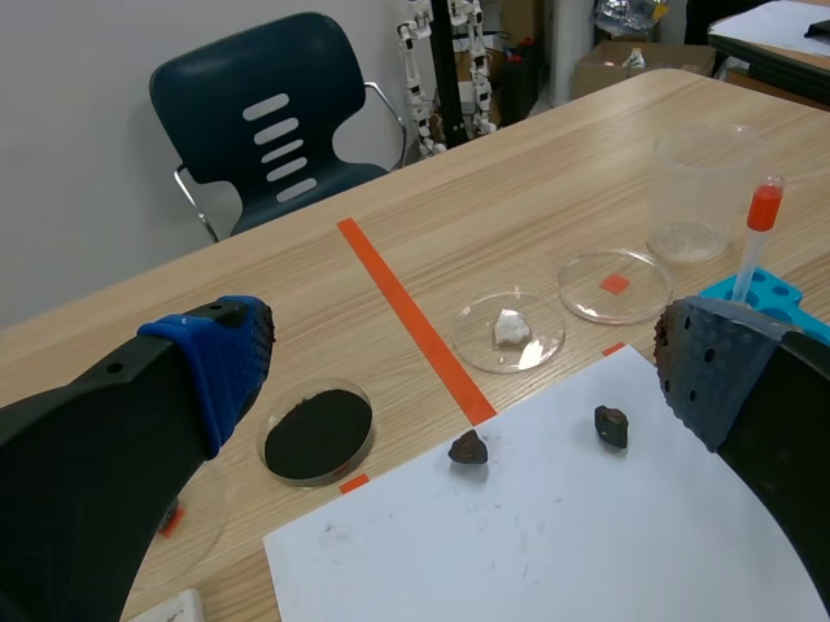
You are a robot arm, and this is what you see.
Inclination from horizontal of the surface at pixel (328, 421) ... 0°
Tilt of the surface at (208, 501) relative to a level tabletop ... 1°
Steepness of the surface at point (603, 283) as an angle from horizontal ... 0°
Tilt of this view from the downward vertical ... 48°
